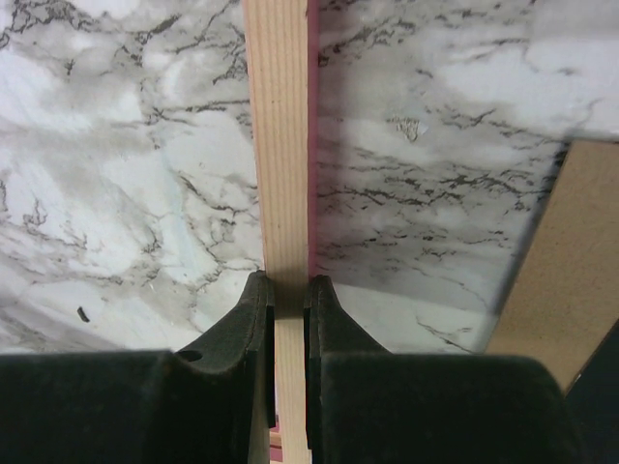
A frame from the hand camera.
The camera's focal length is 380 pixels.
Need depth of point 53,232 from the camera.
Answer:
21.5 centimeters
For this image, is point 590,250 less than 20 centimeters away from the camera? (Y/N)
Answer:
Y
Are the camera and point 55,336 separated by more than 70 centimeters? (Y/N)
Answer:
N
Tell me the depth offset from point 235,320 to point 44,55.
Answer:
5.1 centimeters
Tell me if point 70,126 is farther away than point 437,105. (Y/N)
Answer:
Y
